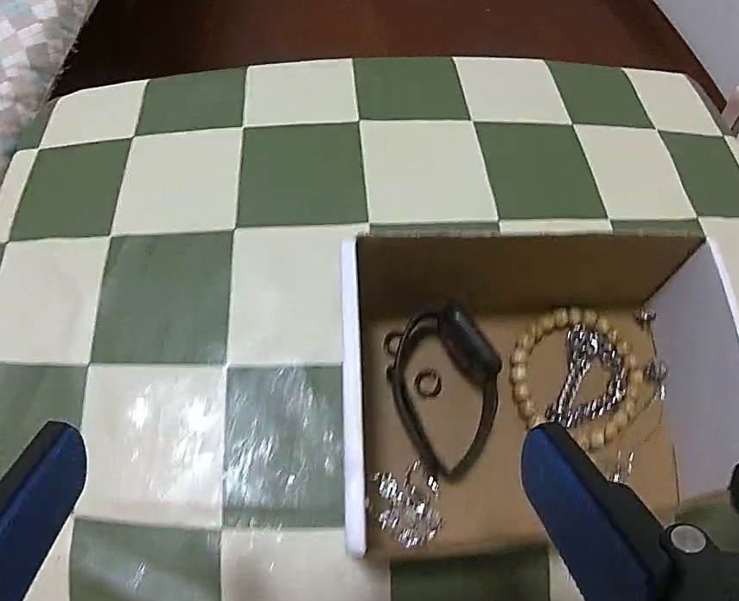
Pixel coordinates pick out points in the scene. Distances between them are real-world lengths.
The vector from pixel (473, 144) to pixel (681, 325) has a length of 7 inches.
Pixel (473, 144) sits 13 inches from the camera.
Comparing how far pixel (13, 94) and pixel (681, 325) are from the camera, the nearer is pixel (681, 325).
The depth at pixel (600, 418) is 10 inches.
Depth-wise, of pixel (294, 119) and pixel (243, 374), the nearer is pixel (243, 374).
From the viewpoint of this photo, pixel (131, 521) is 9 inches away.
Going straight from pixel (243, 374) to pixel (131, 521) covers 4 inches.
